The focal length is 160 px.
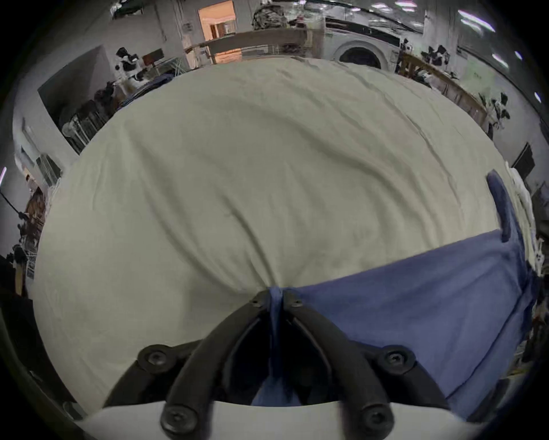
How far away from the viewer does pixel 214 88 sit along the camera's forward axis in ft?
0.886

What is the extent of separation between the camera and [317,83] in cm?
25.1

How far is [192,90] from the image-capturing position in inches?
11.34

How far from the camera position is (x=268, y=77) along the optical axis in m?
0.281
